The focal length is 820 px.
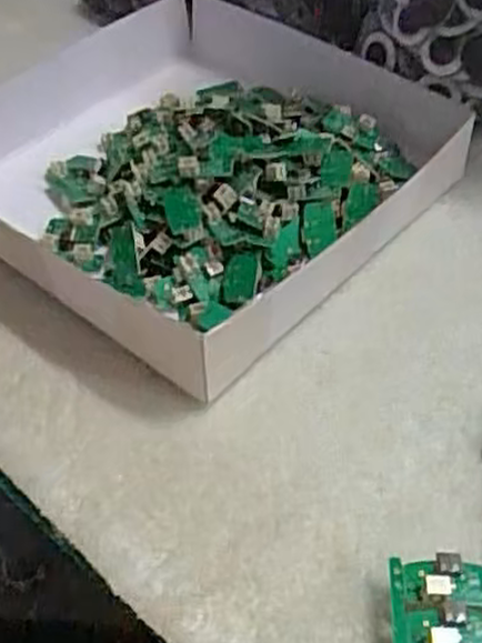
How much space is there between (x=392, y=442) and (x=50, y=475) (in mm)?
135

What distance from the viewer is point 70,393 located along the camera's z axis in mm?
350

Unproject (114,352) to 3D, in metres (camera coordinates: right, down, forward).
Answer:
(-0.054, 0.013, 0.358)

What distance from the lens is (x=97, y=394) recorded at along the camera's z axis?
348 millimetres

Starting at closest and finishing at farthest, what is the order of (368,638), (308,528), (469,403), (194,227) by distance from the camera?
(368,638) → (308,528) → (469,403) → (194,227)

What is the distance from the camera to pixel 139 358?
0.352m

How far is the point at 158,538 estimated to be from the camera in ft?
1.001

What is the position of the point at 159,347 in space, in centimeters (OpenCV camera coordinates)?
(-3.3, 1.0, 33.5)

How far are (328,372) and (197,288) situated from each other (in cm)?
7.0

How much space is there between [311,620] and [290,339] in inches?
4.92

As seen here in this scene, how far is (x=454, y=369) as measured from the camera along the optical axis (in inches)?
13.90

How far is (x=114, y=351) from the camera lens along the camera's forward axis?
358 millimetres

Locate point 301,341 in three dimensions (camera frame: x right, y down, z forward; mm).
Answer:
(27, 9, 367)

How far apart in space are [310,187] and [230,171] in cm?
3.9

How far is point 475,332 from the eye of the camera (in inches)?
14.47

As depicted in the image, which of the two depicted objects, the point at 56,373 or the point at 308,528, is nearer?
the point at 308,528

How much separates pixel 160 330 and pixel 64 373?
0.188 feet

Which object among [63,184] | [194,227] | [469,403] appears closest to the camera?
[469,403]

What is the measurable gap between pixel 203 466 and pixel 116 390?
2.13 inches

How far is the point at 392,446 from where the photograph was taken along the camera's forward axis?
327mm

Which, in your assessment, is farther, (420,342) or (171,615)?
(420,342)

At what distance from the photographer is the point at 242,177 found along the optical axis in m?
0.387

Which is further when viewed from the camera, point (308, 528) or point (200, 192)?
point (200, 192)
